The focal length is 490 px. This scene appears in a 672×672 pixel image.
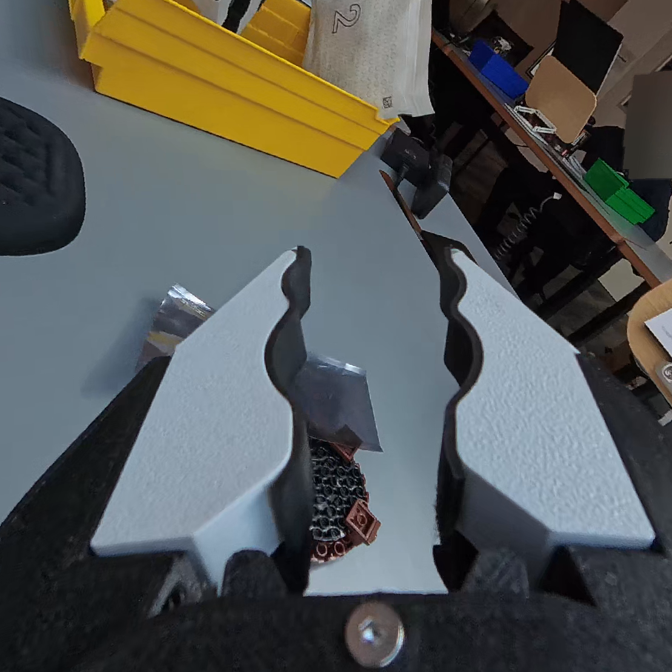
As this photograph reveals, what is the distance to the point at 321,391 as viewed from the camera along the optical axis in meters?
0.335

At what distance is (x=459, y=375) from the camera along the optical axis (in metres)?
0.105

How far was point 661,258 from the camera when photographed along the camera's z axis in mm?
1862

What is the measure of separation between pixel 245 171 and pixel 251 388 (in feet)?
1.388

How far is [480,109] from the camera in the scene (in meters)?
2.243

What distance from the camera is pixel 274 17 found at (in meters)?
0.573

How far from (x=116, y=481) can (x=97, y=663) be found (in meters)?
0.026

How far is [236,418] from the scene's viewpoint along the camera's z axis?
0.084 m

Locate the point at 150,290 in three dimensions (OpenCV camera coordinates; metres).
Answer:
(-0.115, -0.032, 0.321)

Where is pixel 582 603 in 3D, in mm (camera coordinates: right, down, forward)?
(29, 31, 58)

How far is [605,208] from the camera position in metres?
1.760

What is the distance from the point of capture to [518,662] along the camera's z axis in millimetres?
49

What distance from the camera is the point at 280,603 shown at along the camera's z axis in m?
0.057

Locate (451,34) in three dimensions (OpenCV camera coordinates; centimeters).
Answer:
(61.9, -161.5, 240.6)

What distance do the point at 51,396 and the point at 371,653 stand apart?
0.239 metres
